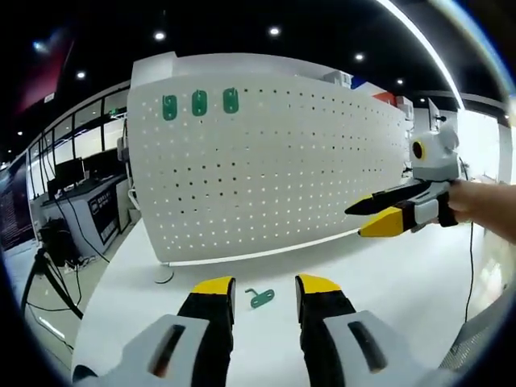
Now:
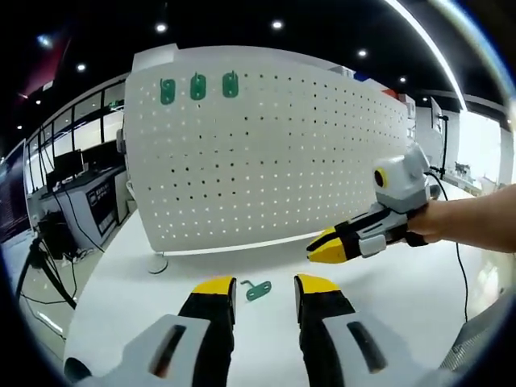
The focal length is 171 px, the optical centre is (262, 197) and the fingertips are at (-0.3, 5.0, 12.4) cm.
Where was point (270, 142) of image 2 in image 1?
[271, 155]
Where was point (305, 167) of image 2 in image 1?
[305, 178]
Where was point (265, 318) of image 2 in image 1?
[267, 324]
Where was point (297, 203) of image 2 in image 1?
[298, 214]
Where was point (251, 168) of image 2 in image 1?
[252, 181]
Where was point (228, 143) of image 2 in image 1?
[230, 158]
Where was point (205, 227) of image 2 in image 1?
[210, 239]
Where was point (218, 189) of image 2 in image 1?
[221, 202]
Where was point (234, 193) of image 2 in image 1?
[237, 205]
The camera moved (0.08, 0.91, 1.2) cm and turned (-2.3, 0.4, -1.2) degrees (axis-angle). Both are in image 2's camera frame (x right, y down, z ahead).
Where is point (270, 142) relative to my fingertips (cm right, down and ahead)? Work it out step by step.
Match in image 1: (271, 155)
Lens distortion: small
With the camera's turn undone = (271, 155) rotated by (2.3, -0.4, 1.2) degrees = (271, 148)
Disparity in y = 148 - 142 = 6 px, too small to triangulate
Estimated depth ~ 28.3 cm
Right of the camera ~ 1.4 cm
Down from the camera ~ -9.5 cm
From the fingertips = (right, down, depth) - fingertips = (1.4, -9.5, 28.3) - (-0.3, 5.0, 12.4) = (1.7, -14.5, 15.9) cm
Between the fingers? no
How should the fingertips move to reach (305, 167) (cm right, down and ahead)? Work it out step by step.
Match in image 1: (305, 178)
Lens distortion: small
With the camera's turn undone = (305, 178) rotated by (2.3, -0.4, 1.2) degrees = (304, 172)
Disparity in y = 172 - 167 = 5 px, too small to triangulate
Estimated depth ~ 31.7 cm
Right of the camera ~ 8.4 cm
Down from the camera ~ -5.8 cm
From the fingertips = (right, down, depth) - fingertips = (8.4, -5.8, 31.7) - (-0.3, 5.0, 12.4) = (8.7, -10.8, 19.3) cm
Between the fingers? no
